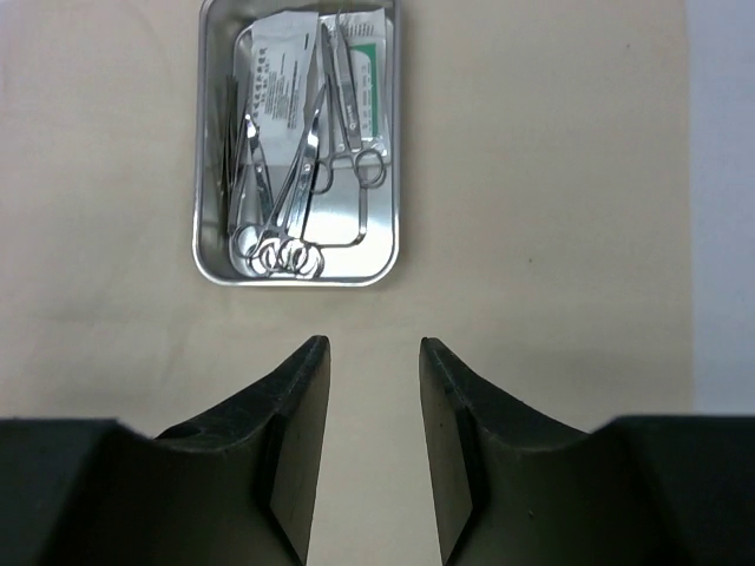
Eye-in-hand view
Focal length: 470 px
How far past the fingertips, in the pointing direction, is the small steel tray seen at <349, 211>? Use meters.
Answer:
0.20 meters ahead.
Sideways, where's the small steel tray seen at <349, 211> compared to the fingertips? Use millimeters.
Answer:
It's 17 millimeters left.
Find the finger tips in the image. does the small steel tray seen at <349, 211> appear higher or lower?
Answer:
The small steel tray seen at <349, 211> is higher in the image.
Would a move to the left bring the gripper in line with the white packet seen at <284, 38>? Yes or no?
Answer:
Yes
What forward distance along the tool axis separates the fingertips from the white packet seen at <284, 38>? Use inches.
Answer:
Estimated 13 inches.
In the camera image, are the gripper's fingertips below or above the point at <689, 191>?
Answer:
In the camera image, the gripper's fingertips are below the point at <689, 191>.
